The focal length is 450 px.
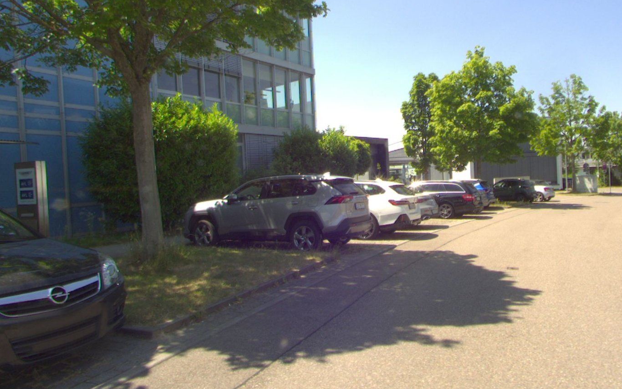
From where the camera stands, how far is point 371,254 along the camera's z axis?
910 centimetres

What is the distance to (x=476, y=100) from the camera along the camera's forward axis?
78.3 feet

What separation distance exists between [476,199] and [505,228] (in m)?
3.13

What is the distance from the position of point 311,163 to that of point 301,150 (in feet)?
2.68

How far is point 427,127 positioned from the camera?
97.6 feet

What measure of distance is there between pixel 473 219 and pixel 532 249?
24.4 feet

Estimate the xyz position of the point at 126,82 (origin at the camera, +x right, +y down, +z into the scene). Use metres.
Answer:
(-3.42, -2.01, 8.63)

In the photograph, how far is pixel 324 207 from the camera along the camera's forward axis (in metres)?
9.18

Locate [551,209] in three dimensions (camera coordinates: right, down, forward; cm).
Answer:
(1247, 76, 2224)

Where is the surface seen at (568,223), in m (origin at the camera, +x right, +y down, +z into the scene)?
(9.21, 1.02, 15.29)

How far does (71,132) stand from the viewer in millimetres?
15331

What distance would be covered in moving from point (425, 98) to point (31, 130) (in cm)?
2204

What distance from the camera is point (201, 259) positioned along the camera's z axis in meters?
8.20

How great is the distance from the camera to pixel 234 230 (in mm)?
10320

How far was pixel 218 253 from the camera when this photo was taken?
30.0ft

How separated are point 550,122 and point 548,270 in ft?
118

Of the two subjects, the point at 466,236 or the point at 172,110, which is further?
the point at 172,110

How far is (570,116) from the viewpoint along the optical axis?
3465cm

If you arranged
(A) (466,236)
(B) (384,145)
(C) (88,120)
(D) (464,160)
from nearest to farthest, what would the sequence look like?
1. (A) (466,236)
2. (C) (88,120)
3. (D) (464,160)
4. (B) (384,145)

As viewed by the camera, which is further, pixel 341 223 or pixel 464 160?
pixel 464 160

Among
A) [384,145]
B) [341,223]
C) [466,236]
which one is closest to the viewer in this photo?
[341,223]

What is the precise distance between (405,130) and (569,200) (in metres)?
12.5

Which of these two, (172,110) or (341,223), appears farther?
(172,110)
